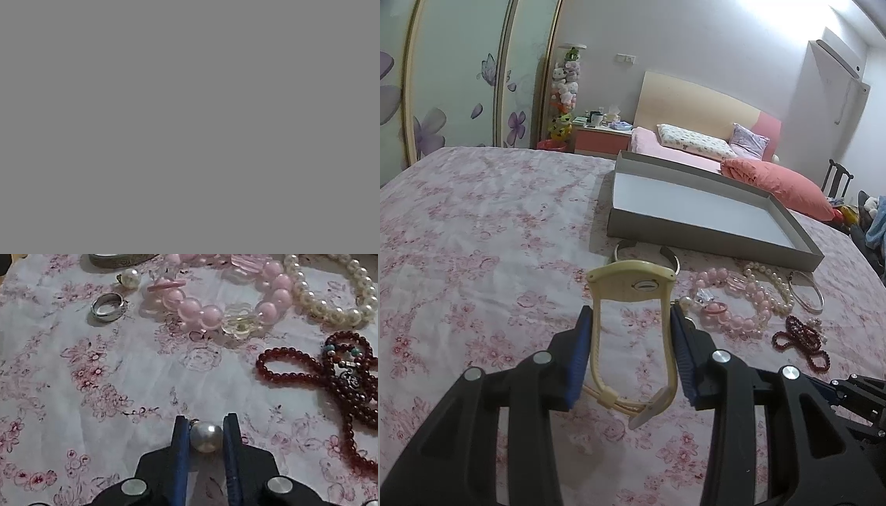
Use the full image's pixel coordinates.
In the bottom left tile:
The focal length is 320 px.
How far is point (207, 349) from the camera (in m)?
0.159
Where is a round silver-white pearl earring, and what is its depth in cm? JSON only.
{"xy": [205, 437], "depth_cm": 12.2}
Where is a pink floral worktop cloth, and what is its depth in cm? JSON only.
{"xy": [1, 423], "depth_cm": 13.8}
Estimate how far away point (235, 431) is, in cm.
10.2
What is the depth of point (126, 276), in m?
0.192
